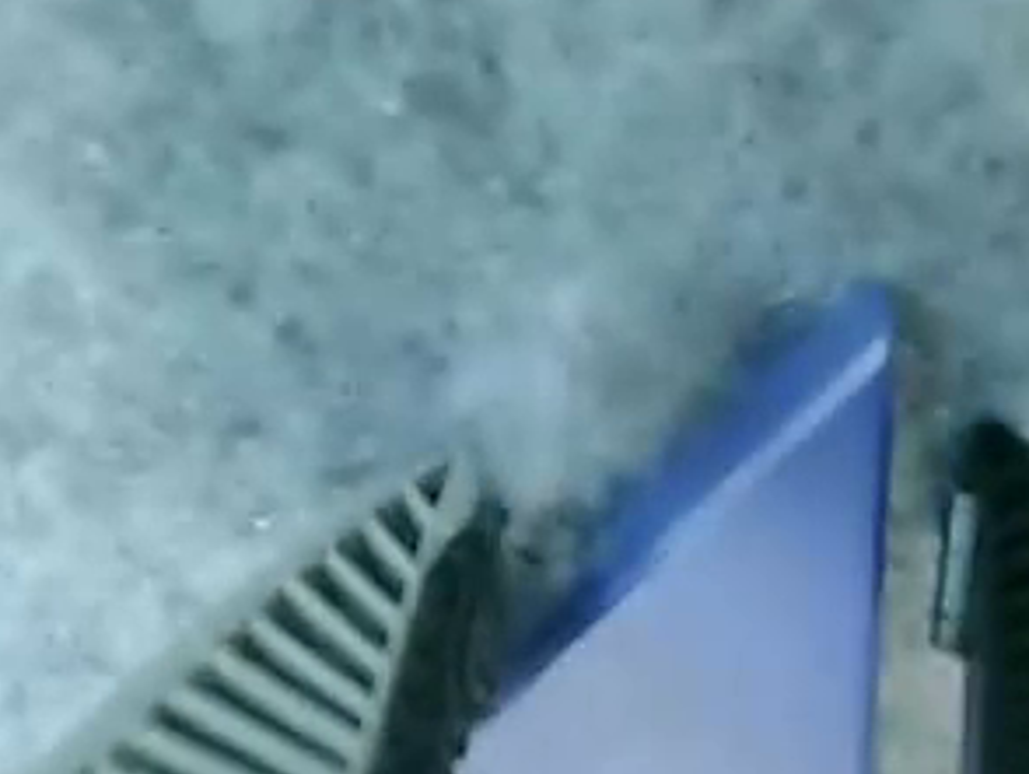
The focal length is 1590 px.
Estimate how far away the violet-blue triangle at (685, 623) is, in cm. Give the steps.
Actual span ≈ 2.3 cm
Edge pixels: (552, 614), (883, 637)
Span in the image = √((883 − 552)² + (637 − 614)²) = 332 px
Depth = focal length × actual span ÷ span in the image = 1590 × 2.3 ÷ 332 = 11.0 cm
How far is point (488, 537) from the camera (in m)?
0.108
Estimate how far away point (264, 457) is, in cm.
10.3
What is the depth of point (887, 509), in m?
0.105
